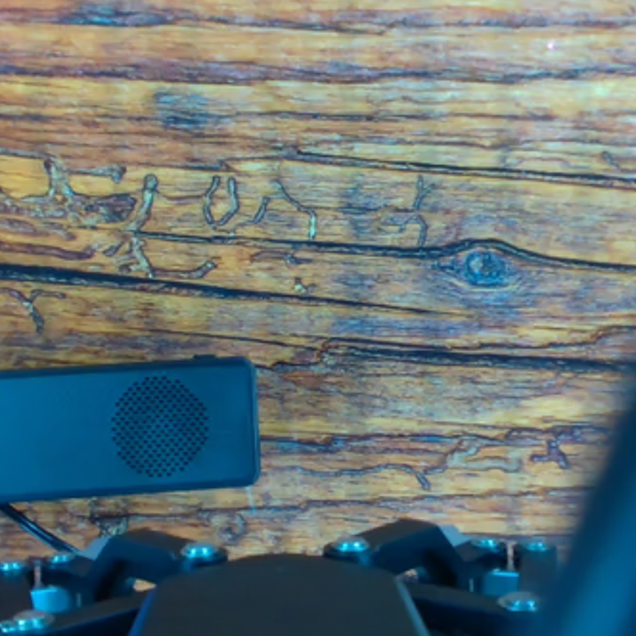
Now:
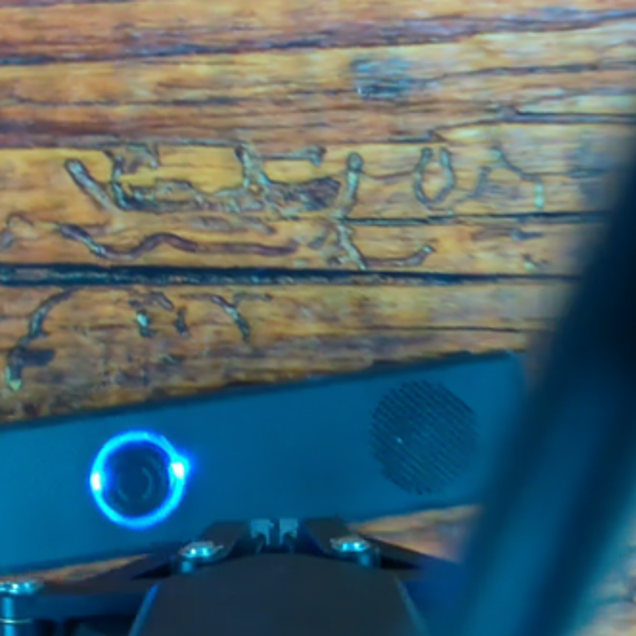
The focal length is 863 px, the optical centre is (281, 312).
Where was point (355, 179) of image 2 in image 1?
[150, 197]
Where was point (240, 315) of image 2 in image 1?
[35, 309]
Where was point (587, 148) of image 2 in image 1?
[358, 189]
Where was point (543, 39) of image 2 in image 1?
[327, 89]
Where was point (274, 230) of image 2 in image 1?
[74, 237]
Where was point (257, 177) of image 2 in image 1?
[62, 188]
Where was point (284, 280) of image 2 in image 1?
[78, 282]
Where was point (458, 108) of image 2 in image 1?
[247, 143]
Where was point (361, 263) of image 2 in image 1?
[149, 272]
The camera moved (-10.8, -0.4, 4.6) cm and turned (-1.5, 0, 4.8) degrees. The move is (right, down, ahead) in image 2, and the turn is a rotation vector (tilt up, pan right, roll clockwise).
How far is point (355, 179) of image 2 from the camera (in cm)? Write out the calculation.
In image 1: (150, 197)
Lens distortion: small
Without the rotation = (150, 197) rotated by (1.5, 0, -4.8) degrees = (139, 185)
Shift in x = 139 − 355 = -216 px
Pixels from centre = 139 − 281 = -142 px
Depth = (focal length × move right − pixels from centre × move ahead) / shift = (863 × (-10.8) − (-142) × 4.6) / (-216) = (-9320.4 − (-653.2)) / (-216) = -8667.2 / (-216) = 40.1 cm
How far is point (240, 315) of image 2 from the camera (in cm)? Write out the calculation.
In image 1: (35, 309)
Lens distortion: small
Without the rotation = (35, 309) rotated by (1.5, 0, -4.8) degrees = (35, 307)
Shift in x = 35 − 240 = -205 px
Pixels from centre = 35 − 281 = -246 px
Depth = (focal length × move right − pixels from centre × move ahead) / shift = (863 × (-10.8) − (-246) × 4.6) / (-205) = (-9320.4 − (-1131.6)) / (-205) = -8188.8 / (-205) = 39.9 cm
